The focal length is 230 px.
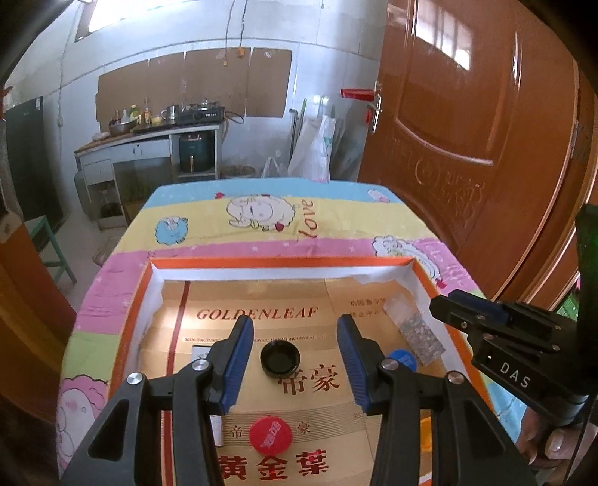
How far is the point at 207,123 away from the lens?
1222 mm

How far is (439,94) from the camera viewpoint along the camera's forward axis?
471 millimetres

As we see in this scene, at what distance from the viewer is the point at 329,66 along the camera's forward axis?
4.799 feet

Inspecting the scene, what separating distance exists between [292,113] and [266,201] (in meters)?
1.77

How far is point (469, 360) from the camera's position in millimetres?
154

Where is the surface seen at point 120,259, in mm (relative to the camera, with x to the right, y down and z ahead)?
(-233, -2, 238)

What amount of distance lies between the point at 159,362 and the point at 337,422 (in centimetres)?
15.0

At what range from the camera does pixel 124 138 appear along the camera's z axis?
3.440ft

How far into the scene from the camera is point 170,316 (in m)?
0.19

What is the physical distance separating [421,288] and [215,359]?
0.23m

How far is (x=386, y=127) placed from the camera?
777 millimetres

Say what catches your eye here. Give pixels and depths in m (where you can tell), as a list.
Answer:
- blue cap (404, 359)
- black bottle cap (280, 359): 0.163 m
- red cap (270, 434): 0.118 m
- brown door (467, 131): 0.427 m
- orange-rimmed shallow cardboard box (280, 262): 0.227 m
- kitchen counter (150, 138): 1.156 m

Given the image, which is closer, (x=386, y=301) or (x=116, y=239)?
(x=386, y=301)

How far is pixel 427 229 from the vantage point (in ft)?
1.29

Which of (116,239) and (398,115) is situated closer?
(398,115)

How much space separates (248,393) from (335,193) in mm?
399

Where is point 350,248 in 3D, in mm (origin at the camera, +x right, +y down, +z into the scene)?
(73, -17, 309)

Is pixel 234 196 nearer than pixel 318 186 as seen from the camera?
Yes
